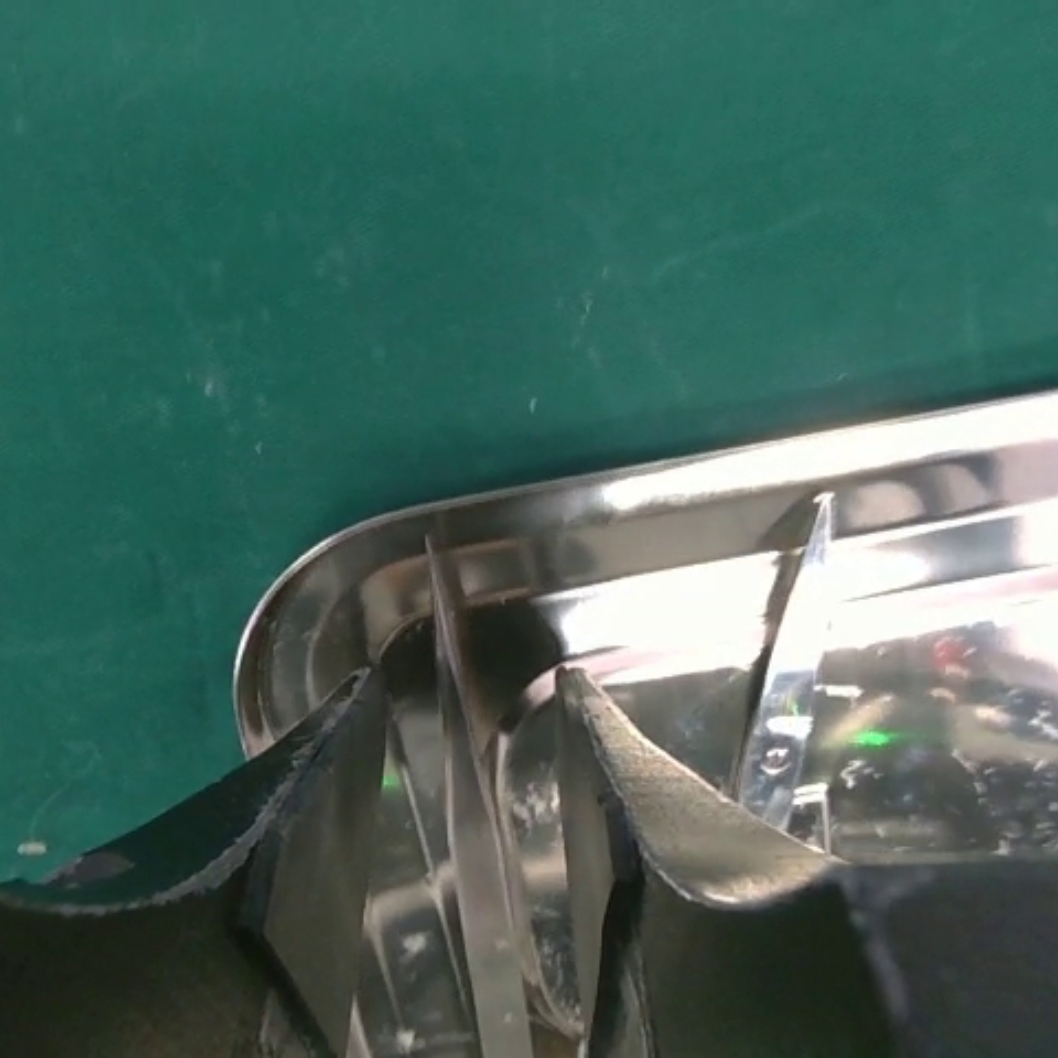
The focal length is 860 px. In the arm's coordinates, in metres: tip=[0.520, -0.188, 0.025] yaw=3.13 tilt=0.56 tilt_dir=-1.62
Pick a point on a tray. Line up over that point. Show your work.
Tray: pixel (1012, 688)
Where the gripper would land: (471, 673)
Gap right in the picture ≈ 0.099 m
Gap up in the picture ≈ -0.005 m
Picture right, in the arm's axes = (cos(yaw), sin(yaw)) = (cos(3.13), sin(3.13)) = (-1.000, 0.012)
Picture up, in the arm's axes = (-sin(yaw), cos(yaw)) = (-0.012, -1.000)
Move = gap right · picture right + gap up · picture up = 0.099 · (-1.000, 0.012) + (-0.005) · (-0.012, -1.000) = (-0.099, 0.006) m
Goal = tip + move = (0.520, -0.188) + (-0.099, 0.006) = (0.421, -0.182) m
Length of the move = √((-0.099)² + 0.006²) = 0.099 m
Lined up to begin with (within 0.02 m)? 0.099 ≥ 0.02, so no
